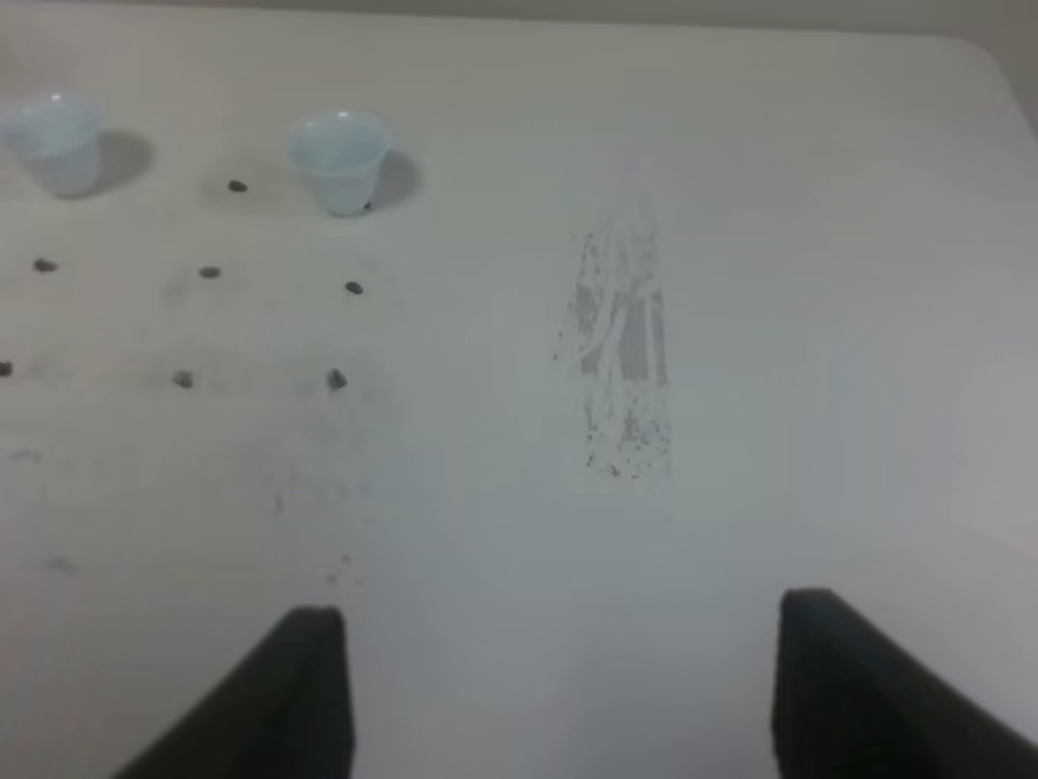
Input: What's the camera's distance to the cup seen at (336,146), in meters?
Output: The depth is 0.548m.
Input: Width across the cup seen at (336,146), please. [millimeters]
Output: That'd be about 53mm.
